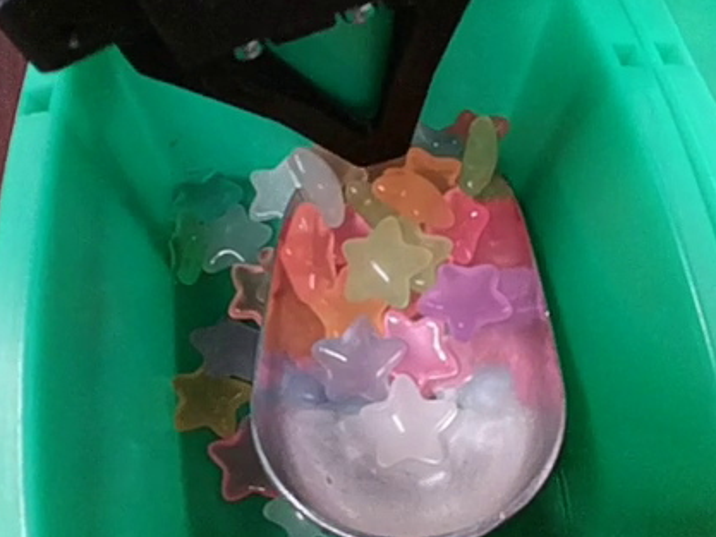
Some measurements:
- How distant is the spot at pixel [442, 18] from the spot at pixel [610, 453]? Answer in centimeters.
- about 10 cm
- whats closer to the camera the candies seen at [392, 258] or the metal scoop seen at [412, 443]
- the metal scoop
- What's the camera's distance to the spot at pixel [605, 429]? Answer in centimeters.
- about 12 cm
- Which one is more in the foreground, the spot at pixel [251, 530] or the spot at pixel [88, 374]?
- the spot at pixel [88, 374]
